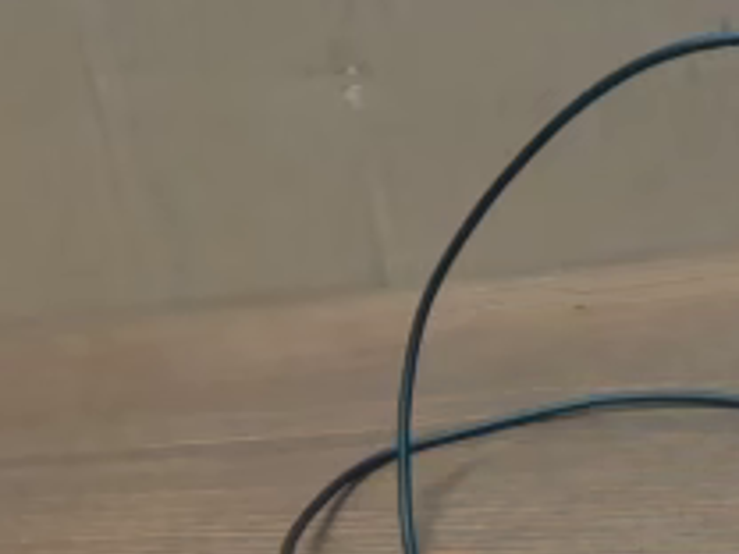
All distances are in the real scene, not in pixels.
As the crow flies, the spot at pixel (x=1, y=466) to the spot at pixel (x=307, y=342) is 167 mm.
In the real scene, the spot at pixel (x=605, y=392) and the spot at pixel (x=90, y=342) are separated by 316 mm, point to point.
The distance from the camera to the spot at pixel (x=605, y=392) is 504 mm.
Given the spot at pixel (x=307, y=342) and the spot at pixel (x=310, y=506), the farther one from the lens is the spot at pixel (x=307, y=342).
